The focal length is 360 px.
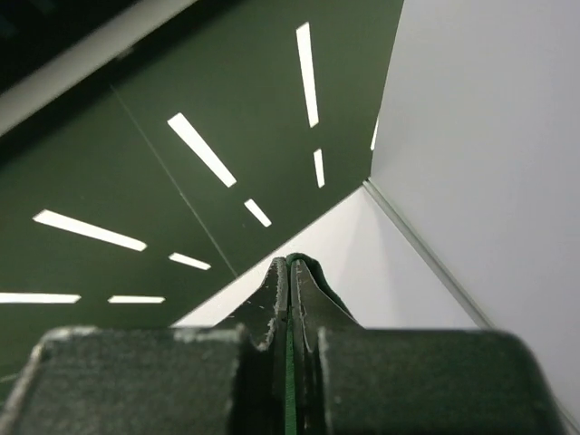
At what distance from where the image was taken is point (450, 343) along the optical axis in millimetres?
33

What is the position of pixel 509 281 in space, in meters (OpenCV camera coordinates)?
(0.405, 0.113, 0.659)

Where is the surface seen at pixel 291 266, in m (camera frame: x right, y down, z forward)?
(-0.001, 0.017, 0.135)

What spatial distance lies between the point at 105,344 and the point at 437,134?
613mm

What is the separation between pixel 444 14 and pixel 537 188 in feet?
0.794

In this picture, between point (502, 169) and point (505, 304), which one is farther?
point (505, 304)

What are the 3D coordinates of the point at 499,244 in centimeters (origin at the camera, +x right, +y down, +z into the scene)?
(35.6, 3.9, 60.7)

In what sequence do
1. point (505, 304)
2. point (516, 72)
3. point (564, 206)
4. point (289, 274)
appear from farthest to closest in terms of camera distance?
point (505, 304)
point (564, 206)
point (516, 72)
point (289, 274)

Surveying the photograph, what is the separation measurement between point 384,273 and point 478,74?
24.01 inches

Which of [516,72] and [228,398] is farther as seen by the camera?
[516,72]

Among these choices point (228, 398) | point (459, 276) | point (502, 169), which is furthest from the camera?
point (459, 276)

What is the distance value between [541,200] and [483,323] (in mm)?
519

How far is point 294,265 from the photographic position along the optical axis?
0.442 ft

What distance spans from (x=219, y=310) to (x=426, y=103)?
72.1 cm

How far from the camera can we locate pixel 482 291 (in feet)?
2.624

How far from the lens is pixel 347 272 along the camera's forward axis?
37.65 inches

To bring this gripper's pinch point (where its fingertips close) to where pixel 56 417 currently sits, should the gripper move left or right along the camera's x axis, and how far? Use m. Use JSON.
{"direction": "left", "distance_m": 0.018}

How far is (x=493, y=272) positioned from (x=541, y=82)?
44.2 centimetres

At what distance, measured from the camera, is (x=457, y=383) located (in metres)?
0.031

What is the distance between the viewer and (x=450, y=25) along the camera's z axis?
40.8 cm

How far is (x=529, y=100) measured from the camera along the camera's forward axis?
0.375 meters

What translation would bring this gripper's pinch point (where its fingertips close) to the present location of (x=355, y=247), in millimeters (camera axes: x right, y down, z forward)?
(170, 53, 817)

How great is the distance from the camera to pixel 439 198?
27.84 inches

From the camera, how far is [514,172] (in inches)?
18.28

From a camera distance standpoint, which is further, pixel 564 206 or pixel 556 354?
pixel 556 354

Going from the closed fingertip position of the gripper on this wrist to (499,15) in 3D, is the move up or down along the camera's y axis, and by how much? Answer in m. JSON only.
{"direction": "up", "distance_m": 0.221}

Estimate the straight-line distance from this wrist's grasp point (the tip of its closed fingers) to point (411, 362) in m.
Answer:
0.118
